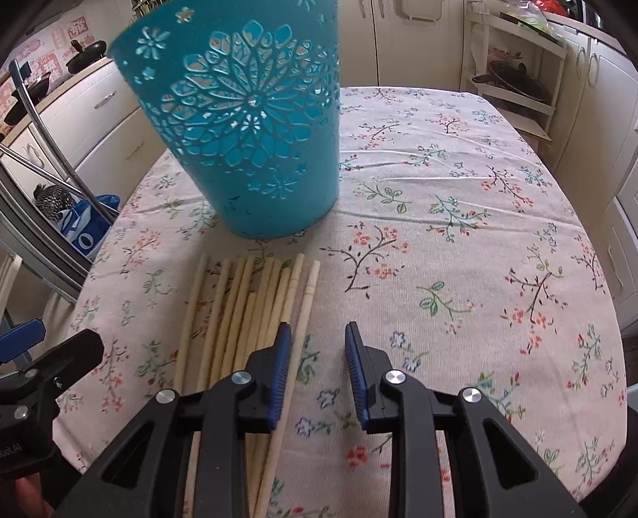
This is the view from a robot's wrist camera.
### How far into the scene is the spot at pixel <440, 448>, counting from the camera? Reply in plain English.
From the lens, the spot at pixel <440, 448> is about 3.3 inches away.

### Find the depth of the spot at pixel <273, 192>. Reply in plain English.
The depth of the spot at pixel <273, 192> is 5.5 inches.

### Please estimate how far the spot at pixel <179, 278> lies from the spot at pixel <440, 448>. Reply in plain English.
The vector from the spot at pixel <179, 278> to the spot at pixel <440, 448> has a length of 7.8 inches.

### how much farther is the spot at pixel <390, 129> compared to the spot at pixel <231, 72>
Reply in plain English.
The spot at pixel <390, 129> sits deeper in the scene than the spot at pixel <231, 72>, by 6.4 inches.

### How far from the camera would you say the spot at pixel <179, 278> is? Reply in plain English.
From the lens, the spot at pixel <179, 278> is about 6.6 inches away.

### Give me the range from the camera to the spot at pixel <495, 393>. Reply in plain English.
The spot at pixel <495, 393> has a depth from the camera of 3.7 inches.

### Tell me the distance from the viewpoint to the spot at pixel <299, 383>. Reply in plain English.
The distance from the camera to the spot at pixel <299, 383> comes out to 4.6 inches.

